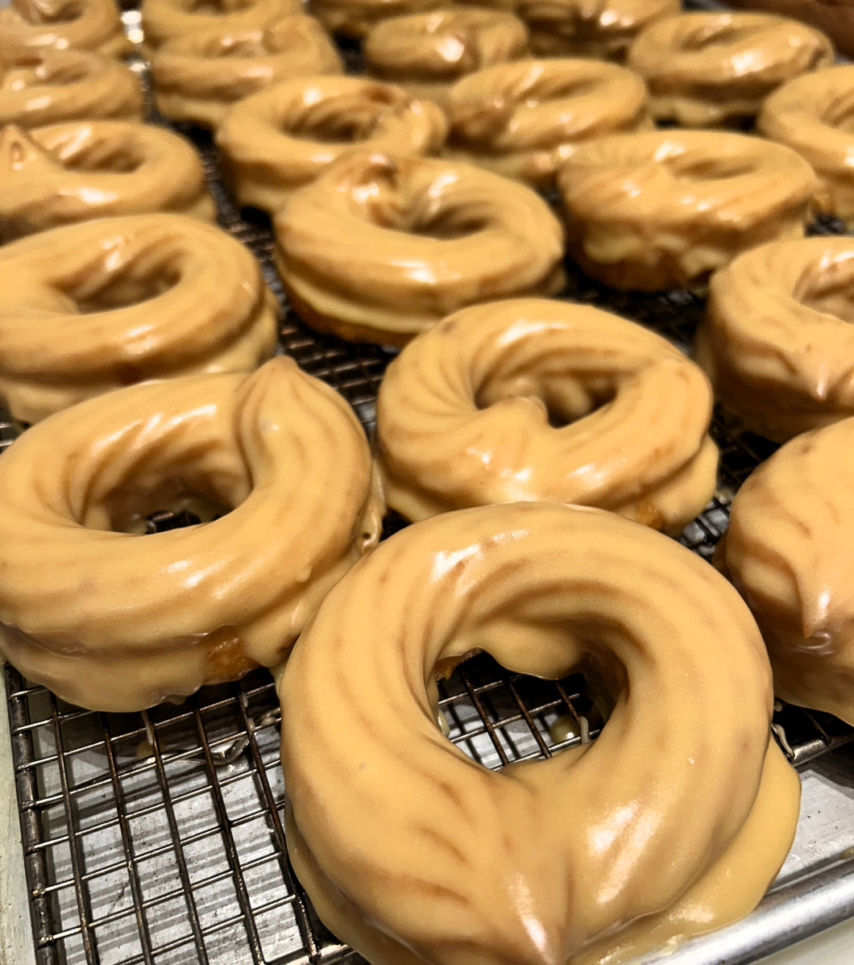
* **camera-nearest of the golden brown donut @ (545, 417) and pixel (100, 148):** golden brown donut @ (545, 417)
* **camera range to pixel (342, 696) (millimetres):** 254
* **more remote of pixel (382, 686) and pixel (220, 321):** pixel (220, 321)
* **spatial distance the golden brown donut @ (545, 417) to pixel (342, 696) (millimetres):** 104
